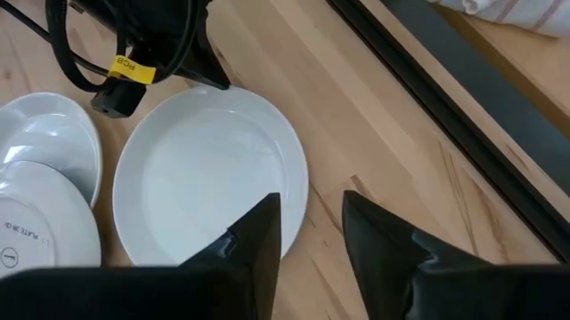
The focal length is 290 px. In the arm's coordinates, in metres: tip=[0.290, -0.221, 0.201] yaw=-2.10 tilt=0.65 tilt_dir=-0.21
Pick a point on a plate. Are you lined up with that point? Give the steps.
Plate: pixel (205, 178)
Where the gripper would land if it went straight down: (339, 225)
Error right in the image ≈ -0.153 m
Error up in the image ≈ 0.055 m
Image right, in the arm's axes = (cos(yaw), sin(yaw)) = (cos(-2.10), sin(-2.10)) = (-0.505, -0.863)
Image up, in the arm's axes = (-sin(yaw), cos(yaw)) = (0.863, -0.505)
Move = error right × image right + error up × image up = -0.153 × (-0.505, -0.863) + 0.055 × (0.863, -0.505) = (0.125, 0.104) m
Target = tip + move = (0.290, -0.221) + (0.125, 0.104) = (0.415, -0.117) m
Distance to move = √(0.125² + 0.104²) = 0.163 m
Lined up (within 0.02 m)? 0.163 ≥ 0.02, so no
